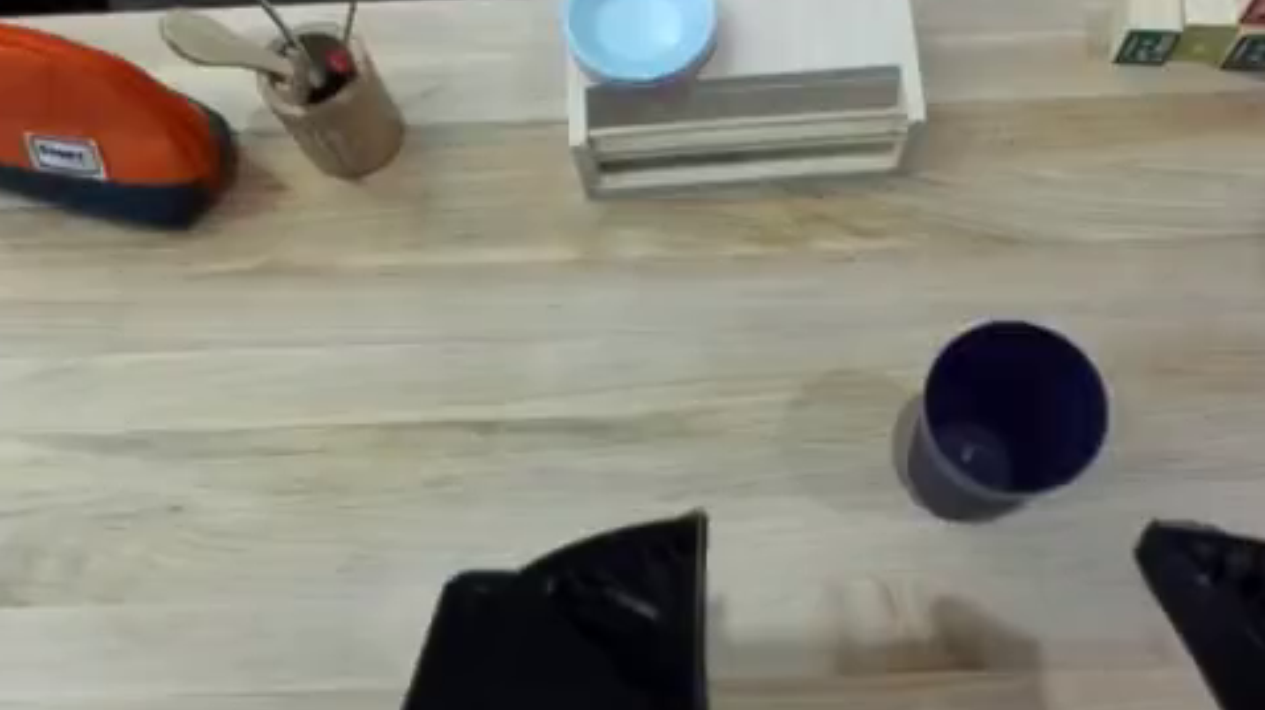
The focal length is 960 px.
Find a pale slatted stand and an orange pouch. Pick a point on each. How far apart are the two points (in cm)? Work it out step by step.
Pale slatted stand: pixel (803, 99), depth ≈ 51.4 cm
Orange pouch: pixel (19, 112), depth ≈ 49.4 cm
Offset in the image plane ≈ 40.4 cm
Depth offset = 51.4 − 49.4 = 2.0 cm
Total distance = √(offset in the image plane² + depth offset²) = √(40.4² + 2.0²) = 40.4 cm
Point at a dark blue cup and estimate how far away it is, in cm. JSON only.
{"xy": [1009, 427], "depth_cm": 48.3}
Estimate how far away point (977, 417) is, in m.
0.49
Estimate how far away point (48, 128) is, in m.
0.50
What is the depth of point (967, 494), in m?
0.41
